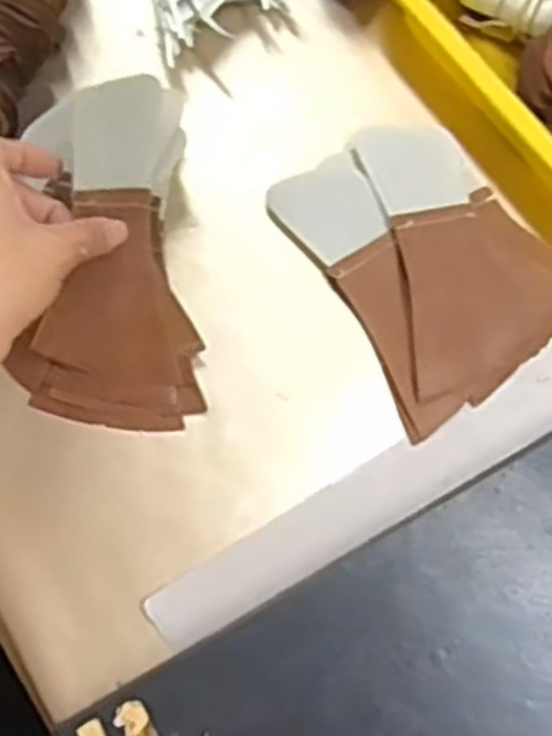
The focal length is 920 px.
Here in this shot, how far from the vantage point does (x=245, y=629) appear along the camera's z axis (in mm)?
422

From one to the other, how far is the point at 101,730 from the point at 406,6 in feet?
1.353

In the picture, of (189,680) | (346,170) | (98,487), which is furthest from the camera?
(346,170)

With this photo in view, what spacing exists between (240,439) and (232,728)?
13.9 centimetres

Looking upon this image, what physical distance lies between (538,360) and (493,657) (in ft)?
0.510

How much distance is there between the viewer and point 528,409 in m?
0.483

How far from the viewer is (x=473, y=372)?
48.5 centimetres

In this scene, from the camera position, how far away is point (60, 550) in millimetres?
449

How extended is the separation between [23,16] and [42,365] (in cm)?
19.7

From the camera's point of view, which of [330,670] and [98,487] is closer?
[330,670]

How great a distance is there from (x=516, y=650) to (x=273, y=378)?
0.577ft

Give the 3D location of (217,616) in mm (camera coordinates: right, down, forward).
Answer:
(-29, 119, 444)

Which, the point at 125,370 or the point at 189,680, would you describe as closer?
the point at 189,680

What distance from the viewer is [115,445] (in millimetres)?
469

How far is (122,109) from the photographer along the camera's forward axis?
0.461 m

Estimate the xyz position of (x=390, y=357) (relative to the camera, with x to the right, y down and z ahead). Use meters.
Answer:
(0.060, -0.006, 0.487)

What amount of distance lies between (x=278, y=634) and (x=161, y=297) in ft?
0.581

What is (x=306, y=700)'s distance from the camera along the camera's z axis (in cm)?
41.2

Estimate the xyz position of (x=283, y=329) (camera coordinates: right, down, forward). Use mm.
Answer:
(4, -21, 499)

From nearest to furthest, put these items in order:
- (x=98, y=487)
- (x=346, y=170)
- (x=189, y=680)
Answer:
(x=189, y=680) → (x=98, y=487) → (x=346, y=170)

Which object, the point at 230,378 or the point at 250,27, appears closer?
the point at 230,378

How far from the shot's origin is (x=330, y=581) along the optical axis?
0.431 meters

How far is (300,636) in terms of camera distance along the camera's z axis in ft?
1.382
